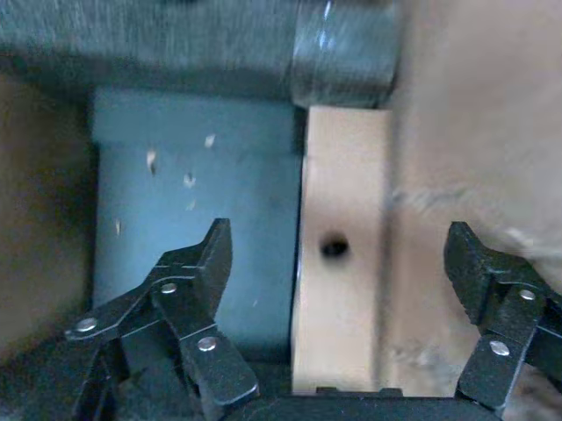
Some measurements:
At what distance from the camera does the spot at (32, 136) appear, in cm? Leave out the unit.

30.2

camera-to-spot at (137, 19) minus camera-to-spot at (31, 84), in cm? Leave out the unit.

-7.0

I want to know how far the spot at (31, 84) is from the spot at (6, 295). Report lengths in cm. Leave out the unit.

15.2

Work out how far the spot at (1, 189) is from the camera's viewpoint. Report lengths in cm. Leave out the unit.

28.2

